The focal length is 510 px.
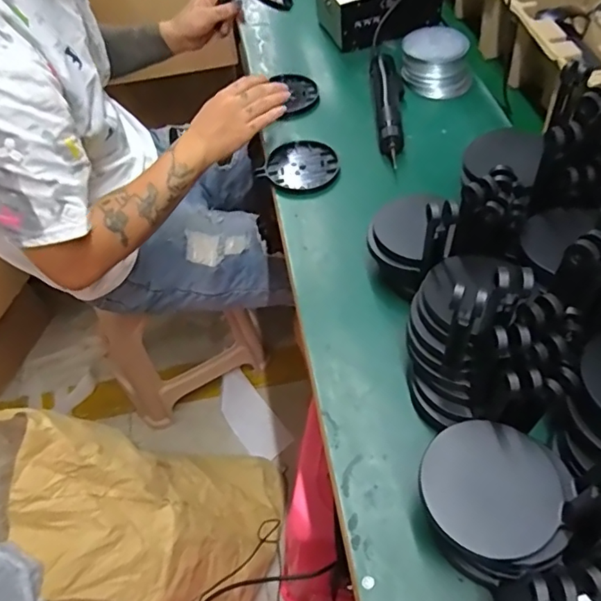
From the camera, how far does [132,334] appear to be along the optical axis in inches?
40.37

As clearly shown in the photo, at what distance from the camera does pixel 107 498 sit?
0.769m

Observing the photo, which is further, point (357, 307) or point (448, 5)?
point (448, 5)

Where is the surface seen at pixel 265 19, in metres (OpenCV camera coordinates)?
(-0.063, -0.503, 0.912)

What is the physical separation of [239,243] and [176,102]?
41.2 cm

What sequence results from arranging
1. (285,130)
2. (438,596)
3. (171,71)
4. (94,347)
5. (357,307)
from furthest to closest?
(94,347) > (171,71) > (285,130) > (357,307) > (438,596)

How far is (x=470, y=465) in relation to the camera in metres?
0.383

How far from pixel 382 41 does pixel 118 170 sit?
0.476m

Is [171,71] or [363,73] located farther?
[171,71]

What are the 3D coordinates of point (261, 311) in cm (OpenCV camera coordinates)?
(-10.3, 3.0, 134.2)

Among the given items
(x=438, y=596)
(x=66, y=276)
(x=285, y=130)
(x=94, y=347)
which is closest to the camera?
(x=438, y=596)

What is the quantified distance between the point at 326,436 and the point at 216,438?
813 millimetres

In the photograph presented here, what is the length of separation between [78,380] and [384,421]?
1.059 meters

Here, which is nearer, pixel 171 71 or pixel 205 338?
pixel 171 71

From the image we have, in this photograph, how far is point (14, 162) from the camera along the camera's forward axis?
539 mm

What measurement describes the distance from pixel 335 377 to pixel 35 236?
381 mm

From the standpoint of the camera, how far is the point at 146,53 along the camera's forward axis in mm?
865

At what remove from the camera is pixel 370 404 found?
50.3cm

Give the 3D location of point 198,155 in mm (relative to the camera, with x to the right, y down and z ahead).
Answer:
(-137, -196, 689)

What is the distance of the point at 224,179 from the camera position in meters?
0.988

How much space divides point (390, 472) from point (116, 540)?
0.496 meters

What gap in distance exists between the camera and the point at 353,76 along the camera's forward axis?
842 millimetres

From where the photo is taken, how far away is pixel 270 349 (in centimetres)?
132.9
